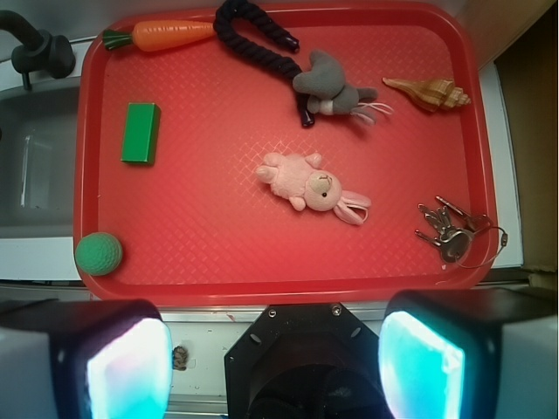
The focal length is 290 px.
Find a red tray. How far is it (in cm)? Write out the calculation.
Location: (206, 236)
Edges: (77, 161), (488, 146)
Span in pixels = sqrt((488 - 77)^2 + (161 - 146)^2) = 411 px
Real span: about 42.8 cm
Depth = focal length * real span / span in pixels = 290 * 42.8 / 411 = 30.2 cm
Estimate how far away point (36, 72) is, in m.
0.351
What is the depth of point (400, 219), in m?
0.283
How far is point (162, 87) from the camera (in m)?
0.321
